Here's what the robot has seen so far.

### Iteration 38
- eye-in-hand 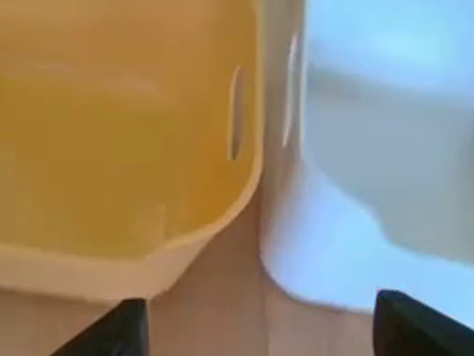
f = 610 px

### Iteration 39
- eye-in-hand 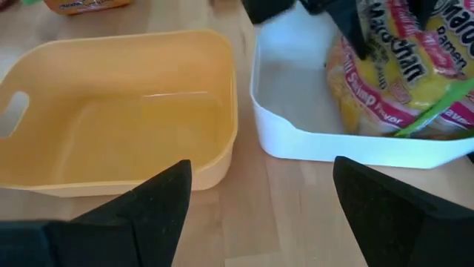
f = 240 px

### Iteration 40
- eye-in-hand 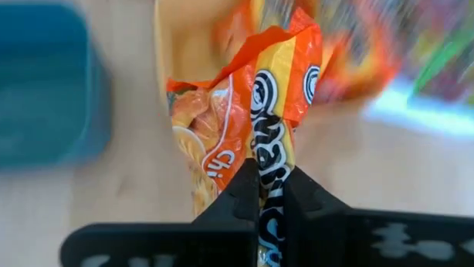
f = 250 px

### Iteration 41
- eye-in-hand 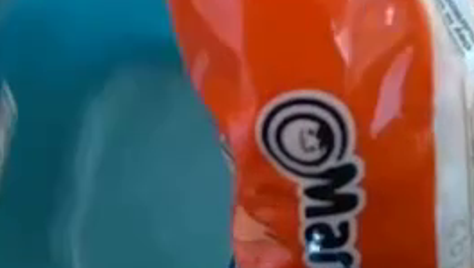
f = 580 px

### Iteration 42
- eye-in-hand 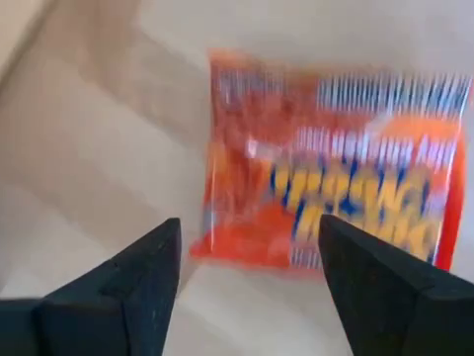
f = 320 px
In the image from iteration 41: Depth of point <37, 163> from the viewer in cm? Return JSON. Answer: {"result_cm": 27.3}
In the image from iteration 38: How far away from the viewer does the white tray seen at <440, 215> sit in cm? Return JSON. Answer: {"result_cm": 30.9}
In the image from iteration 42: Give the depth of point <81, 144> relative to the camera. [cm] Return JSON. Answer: {"result_cm": 22.1}
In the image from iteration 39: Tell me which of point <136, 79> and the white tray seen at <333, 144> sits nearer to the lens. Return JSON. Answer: {"result": "white tray seen at <333, 144>"}
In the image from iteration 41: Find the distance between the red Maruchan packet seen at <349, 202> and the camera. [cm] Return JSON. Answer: {"result_cm": 6.0}
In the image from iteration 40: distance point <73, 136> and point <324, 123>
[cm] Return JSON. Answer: {"result_cm": 27.9}
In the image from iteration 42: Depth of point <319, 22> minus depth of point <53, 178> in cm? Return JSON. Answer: {"result_cm": -3.5}
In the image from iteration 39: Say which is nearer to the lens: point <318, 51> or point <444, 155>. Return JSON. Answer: {"result": "point <444, 155>"}
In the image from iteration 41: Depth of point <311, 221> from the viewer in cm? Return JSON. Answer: {"result_cm": 6.1}
